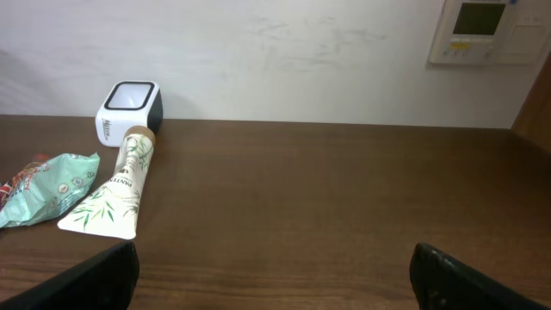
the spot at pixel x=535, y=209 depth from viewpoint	39.2 cm.
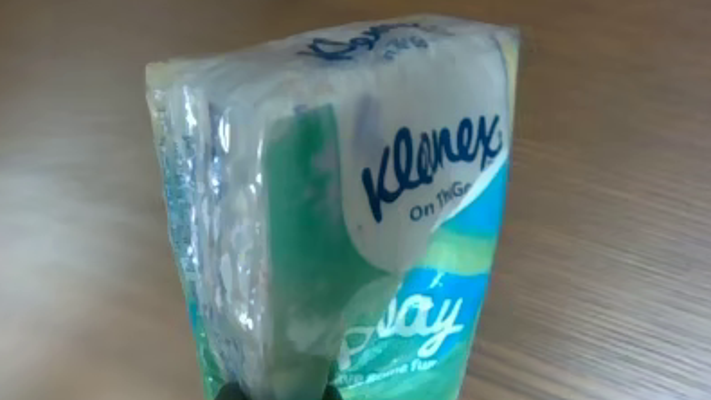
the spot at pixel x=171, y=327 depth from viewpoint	25.7 cm.
